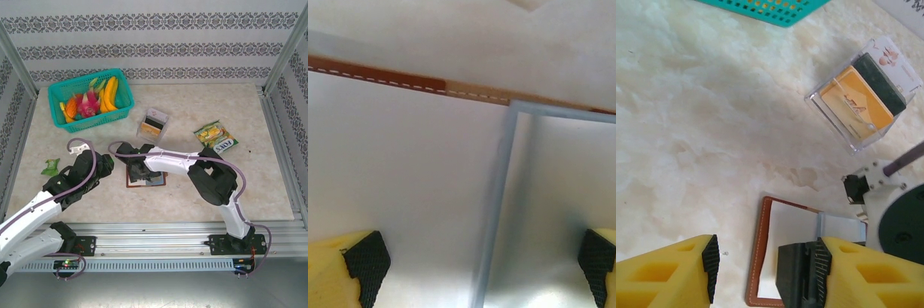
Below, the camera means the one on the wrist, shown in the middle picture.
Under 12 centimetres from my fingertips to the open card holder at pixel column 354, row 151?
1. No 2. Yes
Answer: 2
